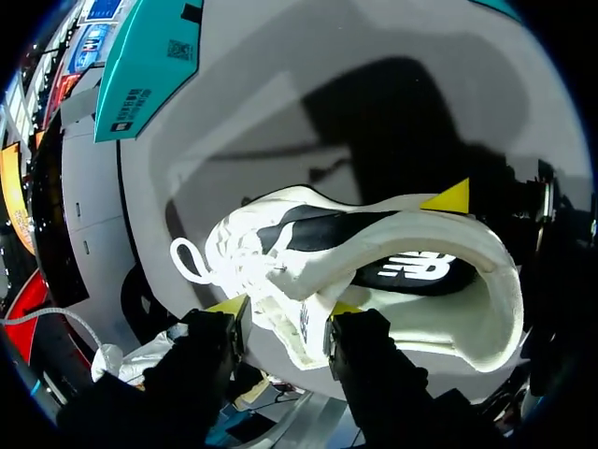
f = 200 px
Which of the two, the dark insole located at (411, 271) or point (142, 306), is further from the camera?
point (142, 306)

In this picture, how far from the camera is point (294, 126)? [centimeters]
17.9

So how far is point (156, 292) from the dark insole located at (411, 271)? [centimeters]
87.2

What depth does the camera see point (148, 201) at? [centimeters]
42.9

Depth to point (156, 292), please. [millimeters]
649

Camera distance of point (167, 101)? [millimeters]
284

